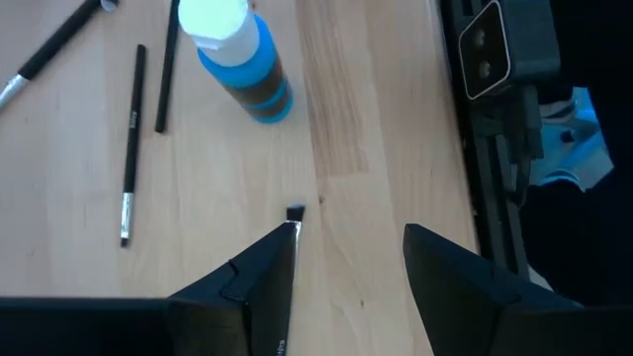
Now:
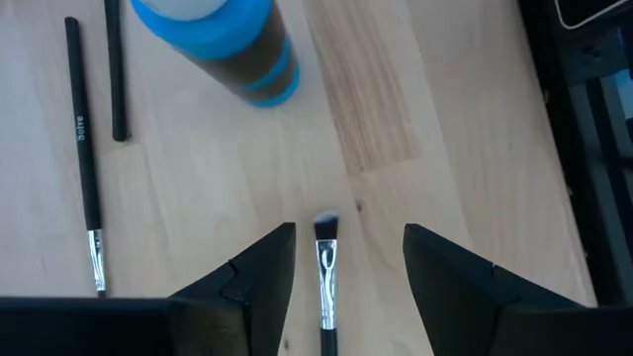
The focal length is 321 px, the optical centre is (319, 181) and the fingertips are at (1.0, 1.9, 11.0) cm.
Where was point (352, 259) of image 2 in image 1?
[311, 239]
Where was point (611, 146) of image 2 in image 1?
[499, 183]
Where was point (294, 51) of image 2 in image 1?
[289, 89]
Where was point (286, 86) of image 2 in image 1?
[280, 111]
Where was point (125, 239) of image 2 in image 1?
[148, 202]
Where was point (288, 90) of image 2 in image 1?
[282, 113]
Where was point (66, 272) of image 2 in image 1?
[101, 221]
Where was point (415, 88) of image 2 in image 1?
[371, 123]
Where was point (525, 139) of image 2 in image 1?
[443, 169]
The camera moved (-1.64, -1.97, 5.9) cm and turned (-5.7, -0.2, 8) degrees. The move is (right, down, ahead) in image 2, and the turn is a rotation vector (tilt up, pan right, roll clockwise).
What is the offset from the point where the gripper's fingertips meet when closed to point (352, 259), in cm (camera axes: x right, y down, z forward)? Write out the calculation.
Match in image 1: (311, 239)
Lens distortion: small
Without the rotation = (311, 239) rotated by (5.7, 0.2, -8) degrees = (318, 207)
Parallax in y = 207 - 259 = -52 px
Pixels from centre = 207 - 181 = 26 px
Depth = (focal length * move down - pixels from centre * move ahead) / parallax = (321 * (-1.97) - 26 * 5.9) / (-52) = (-632.37 - 153.4) / (-52) = -785.77 / (-52) = 15.1 cm
Right of the camera = (x - centre x) * depth / focal length = (352 - 319) * 15.1 / 321 = 1.6 cm
Down from the camera = (y - centre y) * depth / focal length = (259 - 181) * 15.1 / 321 = 3.7 cm
From the fingertips = (right, down, depth) - fingertips = (1.6, 3.7, 15.1) - (1.0, 1.9, 11.0) = (0.6, 1.8, 4.1) cm
Between the fingers? no
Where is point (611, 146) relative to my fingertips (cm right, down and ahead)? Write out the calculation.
Match in image 1: (499, 183)
Lens distortion: small
Without the rotation = (499, 183) rotated by (5.7, 0.2, -8) degrees = (498, 126)
Parallax in x = 498 - 611 = -113 px
Pixels from centre = 498 - 319 = 179 px
Depth = (focal length * move right - pixels from centre * move ahead) / parallax = (321 * (-1.64) - 179 * 5.9) / (-113) = (-526.44 - 1056.1) / (-113) = -1582.54 / (-113) = 14.0 cm
Right of the camera ≈ 12.9 cm
Down from the camera ≈ -1.5 cm
From the fingertips = (right, down, depth) - fingertips = (12.9, -1.5, 14.0) - (1.0, 1.9, 11.0) = (11.9, -3.4, 3.0) cm
Between the fingers? no
